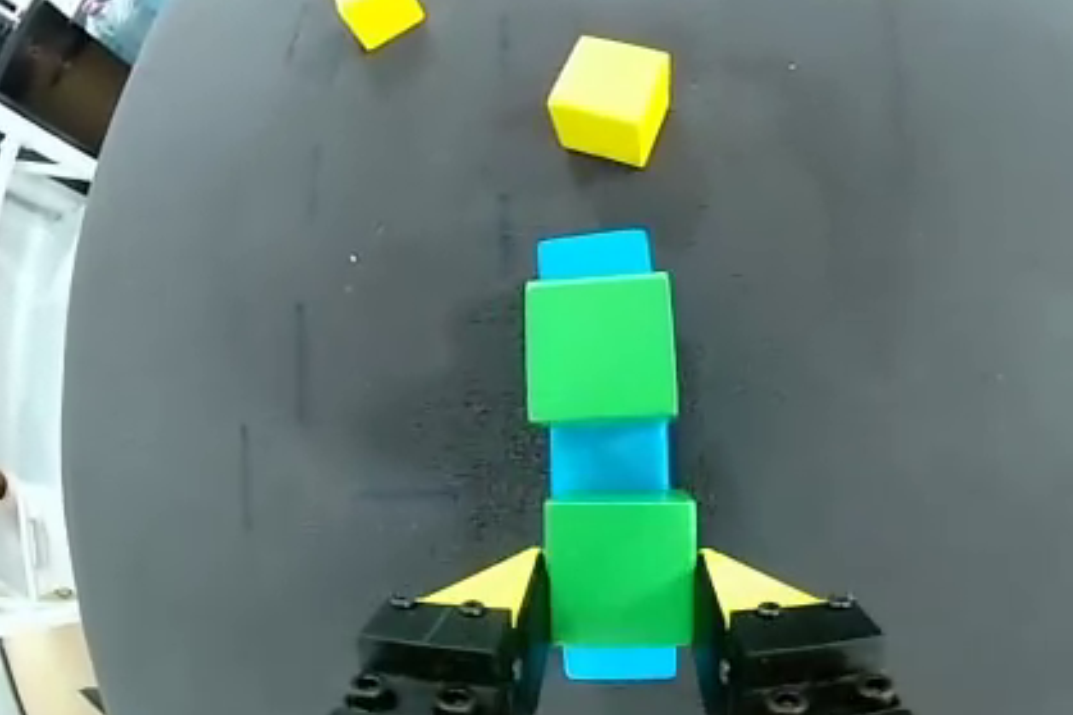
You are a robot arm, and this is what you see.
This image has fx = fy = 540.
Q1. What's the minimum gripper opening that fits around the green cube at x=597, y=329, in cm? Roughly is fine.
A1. 3

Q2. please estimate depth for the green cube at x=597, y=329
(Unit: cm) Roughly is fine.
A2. 11

